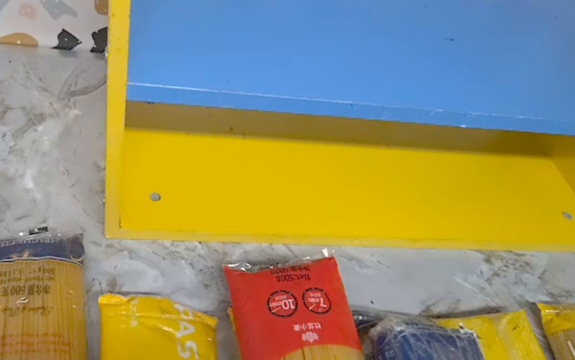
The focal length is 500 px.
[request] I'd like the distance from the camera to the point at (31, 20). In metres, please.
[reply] 0.556 metres
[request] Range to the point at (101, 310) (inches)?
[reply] 13.0 inches
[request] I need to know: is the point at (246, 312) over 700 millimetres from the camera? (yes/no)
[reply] no
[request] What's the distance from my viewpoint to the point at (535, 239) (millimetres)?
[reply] 543 millimetres
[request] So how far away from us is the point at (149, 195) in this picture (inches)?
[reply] 16.9 inches
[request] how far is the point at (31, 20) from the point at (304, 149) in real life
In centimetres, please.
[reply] 34.1 centimetres
